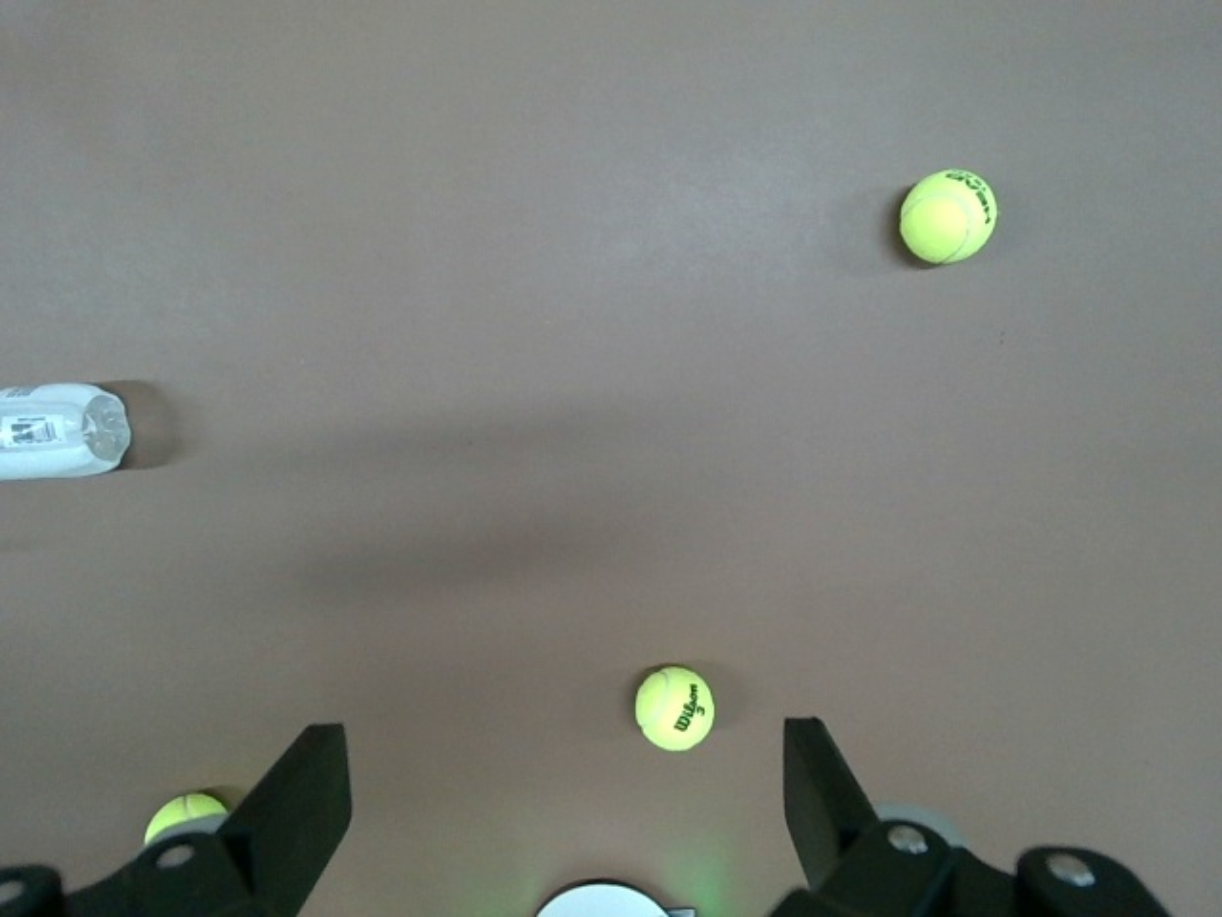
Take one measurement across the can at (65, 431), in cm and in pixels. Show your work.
Physical span ≈ 7.2 cm
Edges: (63, 385), (67, 476)
Apparent span = sqrt((67 - 63)^2 + (476 - 385)^2) = 91 px
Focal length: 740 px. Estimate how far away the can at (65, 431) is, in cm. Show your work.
Distance from the camera = focal length * physical span / apparent span = 740 * 7.2 / 91 = 58.5 cm
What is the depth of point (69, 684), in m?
0.68
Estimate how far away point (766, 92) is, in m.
0.56
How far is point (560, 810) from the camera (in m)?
0.70
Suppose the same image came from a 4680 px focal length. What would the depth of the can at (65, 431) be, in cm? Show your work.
Distance from the camera = focal length * physical span / apparent span = 4680 * 7.2 / 91 = 370.3 cm
